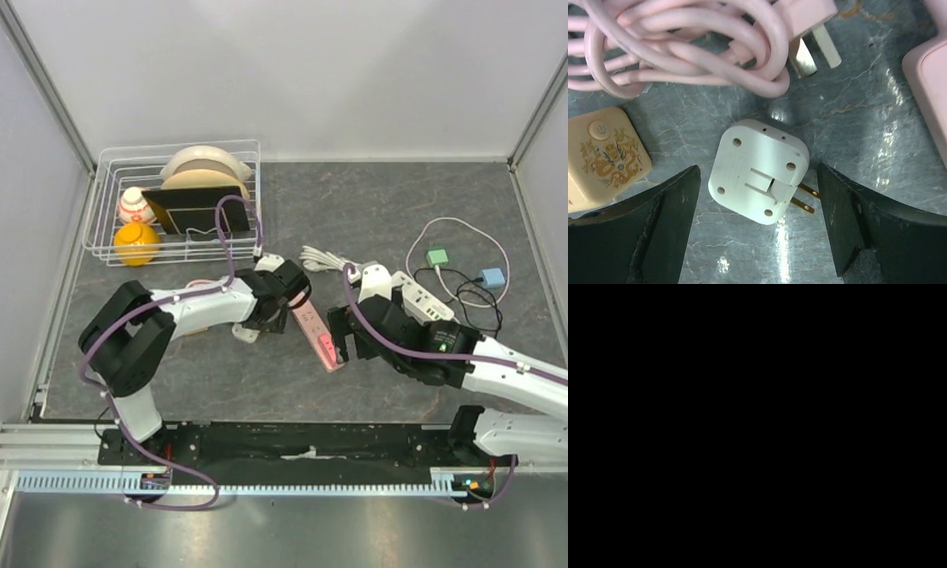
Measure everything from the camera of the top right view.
Aligning the TCP with the cream switch box @ <607, 156> requires a shift to the left.
The range from the camera to the cream switch box @ <607, 156> is 15 cm.
